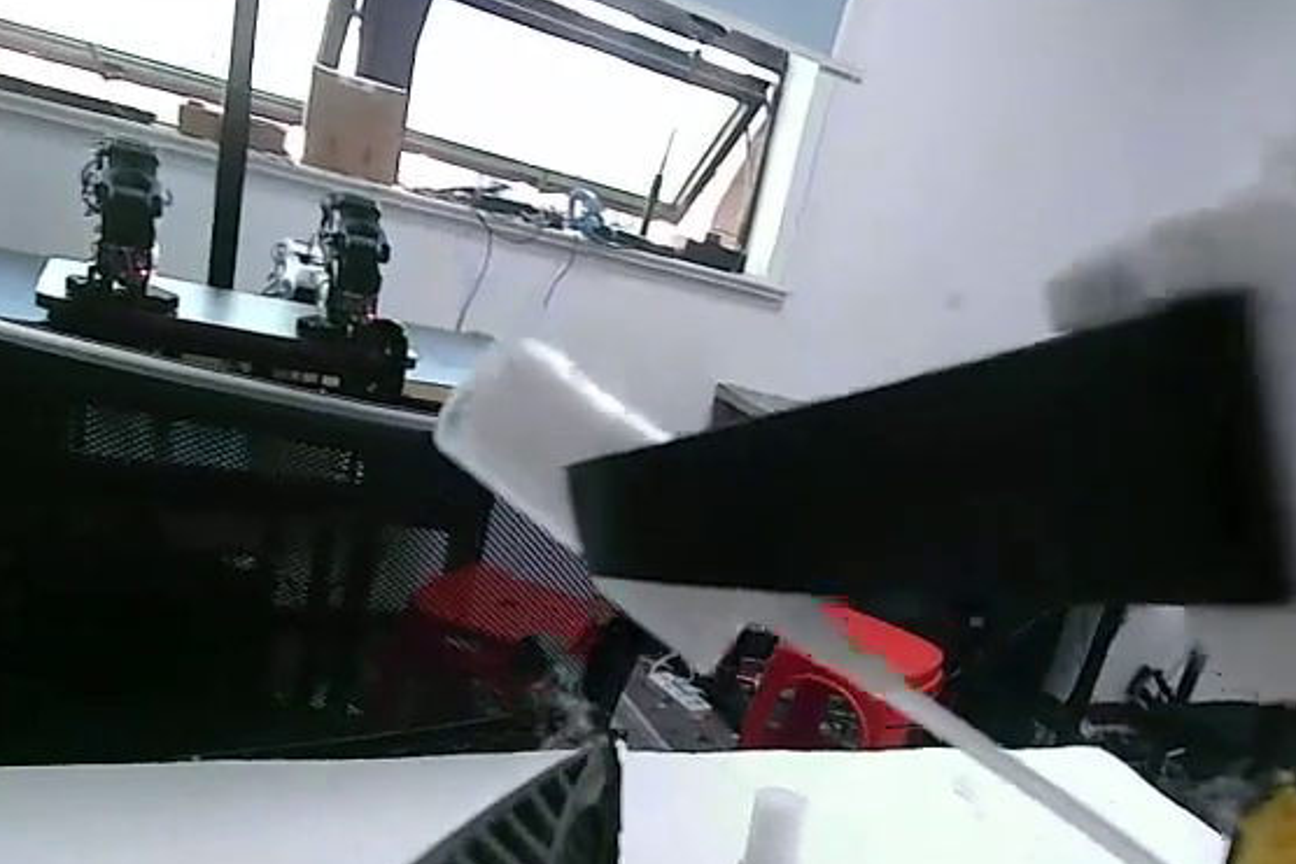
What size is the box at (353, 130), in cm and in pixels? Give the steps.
Physical span ≈ 15.6 cm
Edges: (346, 174), (363, 80)
Span in pixels = sqrt((363 - 346)^2 + (174 - 80)^2) = 96 px
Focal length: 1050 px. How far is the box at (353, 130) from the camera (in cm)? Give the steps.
Depth = focal length * physical span / span in pixels = 1050 * 15.6 / 96 = 170.6 cm
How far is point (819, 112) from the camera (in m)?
2.21
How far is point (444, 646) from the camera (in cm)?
72.1
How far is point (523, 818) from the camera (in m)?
0.11
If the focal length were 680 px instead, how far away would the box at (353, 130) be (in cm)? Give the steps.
Depth = focal length * physical span / span in pixels = 680 * 15.6 / 96 = 110.5 cm
